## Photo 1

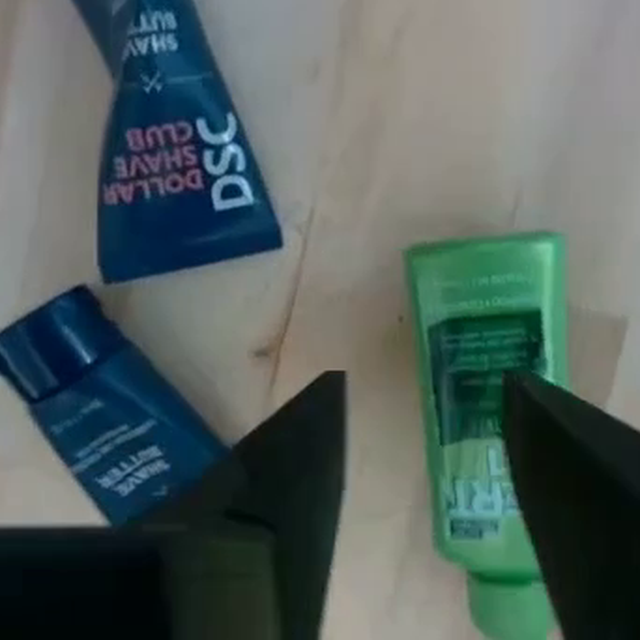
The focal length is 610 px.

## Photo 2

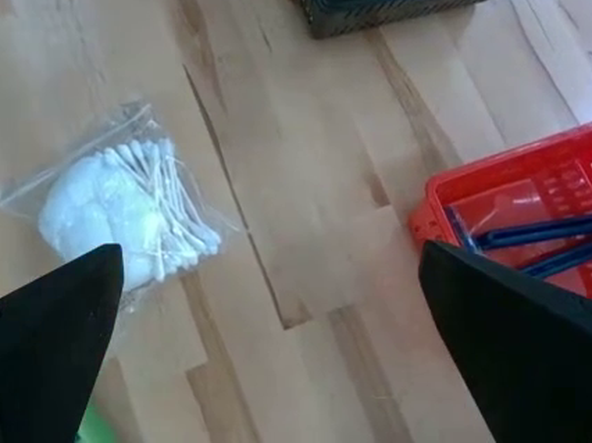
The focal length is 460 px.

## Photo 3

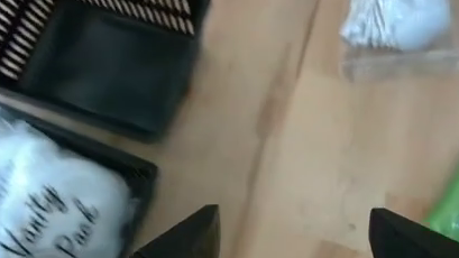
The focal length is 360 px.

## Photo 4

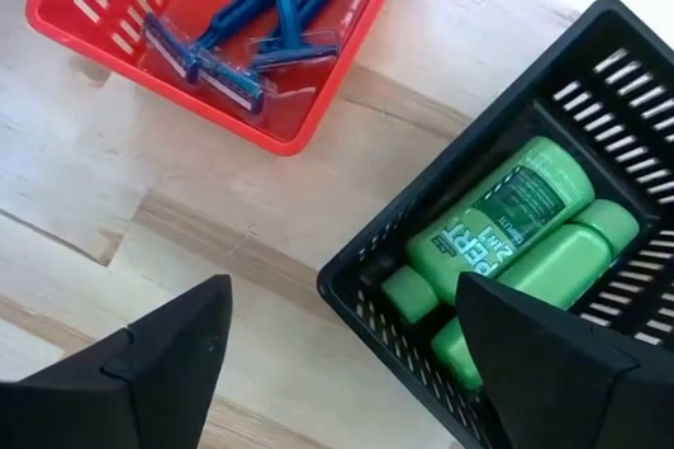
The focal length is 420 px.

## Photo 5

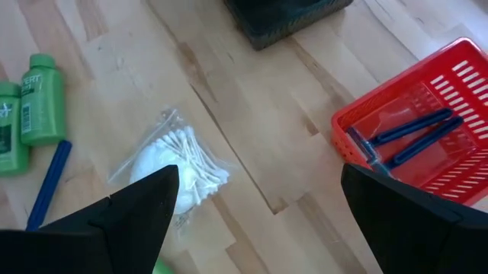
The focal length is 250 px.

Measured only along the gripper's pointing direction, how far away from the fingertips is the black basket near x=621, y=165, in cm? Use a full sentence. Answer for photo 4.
Along the tool axis, the black basket near x=621, y=165 sits beyond the tool tip by 9.4 cm.

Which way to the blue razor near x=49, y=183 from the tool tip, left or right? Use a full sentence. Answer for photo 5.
Relative to the gripper, the blue razor near x=49, y=183 is on the left.

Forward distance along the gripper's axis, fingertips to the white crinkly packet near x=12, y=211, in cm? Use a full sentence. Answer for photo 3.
For the fingertips to be even with the white crinkly packet near x=12, y=211, the arm must advance 8.4 cm.

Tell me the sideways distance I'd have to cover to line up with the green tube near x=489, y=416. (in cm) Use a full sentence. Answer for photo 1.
Taken left-right from the claw, the green tube near x=489, y=416 is located 1.4 cm to the right.

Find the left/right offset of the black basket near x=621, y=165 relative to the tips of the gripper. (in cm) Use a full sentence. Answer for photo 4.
The off-center distance of the black basket near x=621, y=165 from the gripper centerline is 13.2 cm to the right.

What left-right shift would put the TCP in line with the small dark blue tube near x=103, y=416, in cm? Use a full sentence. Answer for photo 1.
The side offset from the fingertips to the small dark blue tube near x=103, y=416 works out to 7.9 cm to the left.

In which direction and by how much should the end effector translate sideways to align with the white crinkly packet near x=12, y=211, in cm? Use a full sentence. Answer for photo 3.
The lateral move that lines the hand up with the white crinkly packet near x=12, y=211 is 15.1 cm to the left.

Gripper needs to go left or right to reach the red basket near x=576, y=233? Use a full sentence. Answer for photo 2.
To line up with the red basket near x=576, y=233, the gripper must shift right.

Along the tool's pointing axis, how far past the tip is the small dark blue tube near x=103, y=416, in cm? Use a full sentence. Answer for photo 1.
Along the gripper's pointing direction, the small dark blue tube near x=103, y=416 lies ahead of the fingertips by 3.5 cm.

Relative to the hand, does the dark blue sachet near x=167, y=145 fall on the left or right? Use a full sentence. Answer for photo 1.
With respect to the fingers, the dark blue sachet near x=167, y=145 is located on the left.

